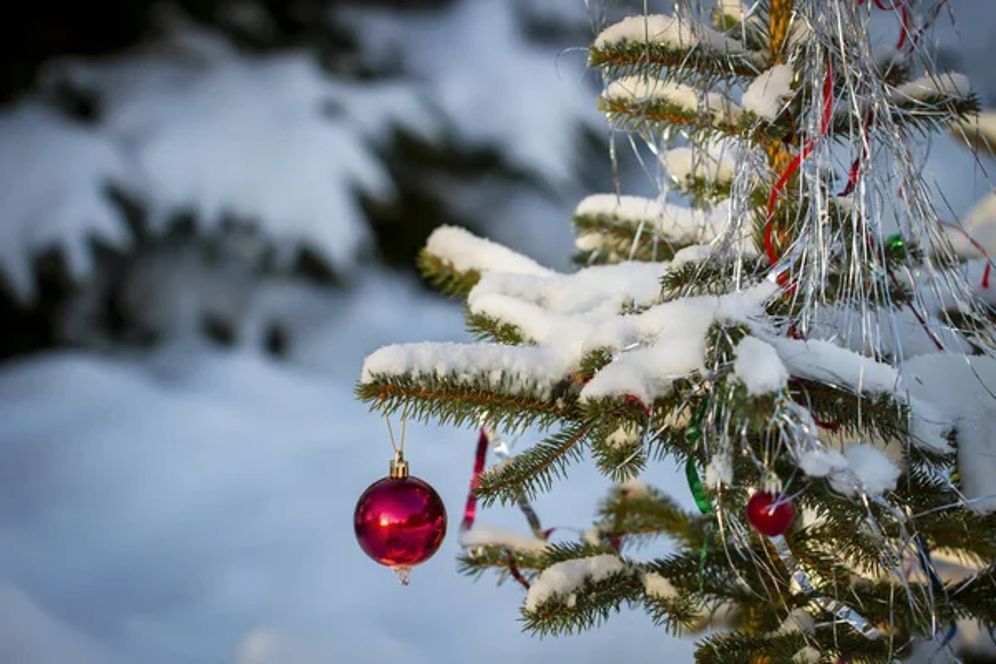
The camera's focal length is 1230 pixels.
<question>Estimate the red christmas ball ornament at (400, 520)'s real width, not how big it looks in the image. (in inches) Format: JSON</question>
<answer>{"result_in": 2.4}</answer>
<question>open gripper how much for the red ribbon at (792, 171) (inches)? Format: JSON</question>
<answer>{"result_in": 0.2}</answer>
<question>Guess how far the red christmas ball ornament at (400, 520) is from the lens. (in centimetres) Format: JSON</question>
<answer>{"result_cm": 83.1}</answer>
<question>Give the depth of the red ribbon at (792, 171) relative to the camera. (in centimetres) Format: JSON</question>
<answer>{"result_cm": 85.5}</answer>
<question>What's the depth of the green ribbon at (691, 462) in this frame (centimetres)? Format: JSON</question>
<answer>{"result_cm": 77.0}</answer>
